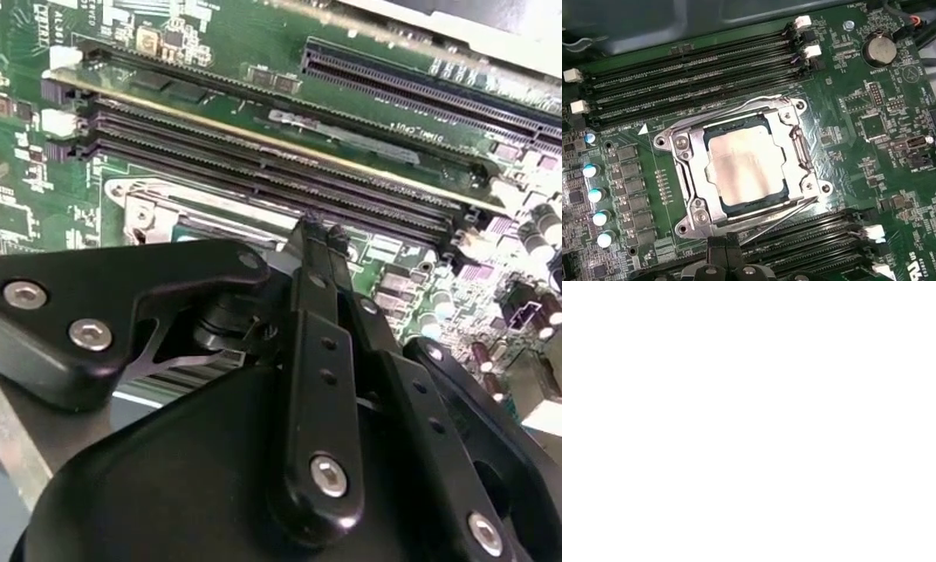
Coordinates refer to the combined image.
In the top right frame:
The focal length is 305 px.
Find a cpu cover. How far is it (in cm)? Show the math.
Position in the image: (692, 166)
Edge pixels: (680, 184), (806, 147)
Span in pixels = √((806 - 680)² + (184 - 147)²) = 131 px
Actual span ≈ 8.2 cm
Depth = focal length × actual span / span in pixels = 305 × 8.2 / 131 = 19.1 cm
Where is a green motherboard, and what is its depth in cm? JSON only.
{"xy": [890, 151], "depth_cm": 20.0}
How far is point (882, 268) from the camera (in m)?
0.169
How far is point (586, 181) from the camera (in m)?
0.186
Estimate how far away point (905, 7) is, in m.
0.233
